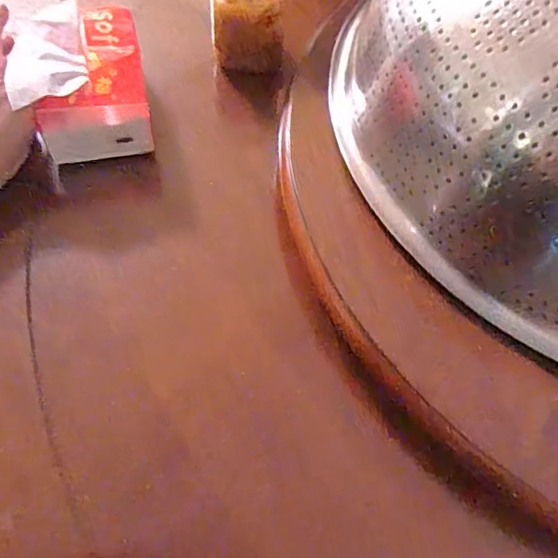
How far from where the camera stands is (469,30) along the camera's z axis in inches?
12.30

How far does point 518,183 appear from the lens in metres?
0.308

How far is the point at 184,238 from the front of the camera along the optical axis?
0.450 metres

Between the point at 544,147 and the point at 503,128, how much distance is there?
1.00 inches

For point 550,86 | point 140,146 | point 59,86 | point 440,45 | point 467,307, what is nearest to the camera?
point 550,86

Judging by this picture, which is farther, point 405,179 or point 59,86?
point 59,86

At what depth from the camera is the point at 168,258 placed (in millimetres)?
442

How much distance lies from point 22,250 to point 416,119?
1.041 ft

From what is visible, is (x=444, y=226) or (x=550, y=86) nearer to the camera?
(x=550, y=86)

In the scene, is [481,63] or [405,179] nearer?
[481,63]

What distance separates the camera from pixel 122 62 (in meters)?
0.439

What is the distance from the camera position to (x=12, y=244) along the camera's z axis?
421 millimetres

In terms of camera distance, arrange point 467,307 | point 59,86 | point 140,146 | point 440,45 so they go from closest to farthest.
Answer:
point 440,45 → point 467,307 → point 59,86 → point 140,146

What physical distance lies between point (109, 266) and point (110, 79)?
152 millimetres

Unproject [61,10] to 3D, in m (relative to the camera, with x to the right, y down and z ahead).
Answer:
(-0.190, -0.235, 0.457)

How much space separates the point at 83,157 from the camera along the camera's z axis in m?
0.460

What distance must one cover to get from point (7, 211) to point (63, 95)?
0.344ft

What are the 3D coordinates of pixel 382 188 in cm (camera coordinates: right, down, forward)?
(7.7, -6.8, 40.0)

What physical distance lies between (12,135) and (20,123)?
1.2 cm

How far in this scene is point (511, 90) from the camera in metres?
0.296

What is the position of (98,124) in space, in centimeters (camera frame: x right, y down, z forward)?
(-15.1, -12.9, 43.6)

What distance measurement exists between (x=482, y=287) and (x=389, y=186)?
98 millimetres

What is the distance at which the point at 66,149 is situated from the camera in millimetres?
451
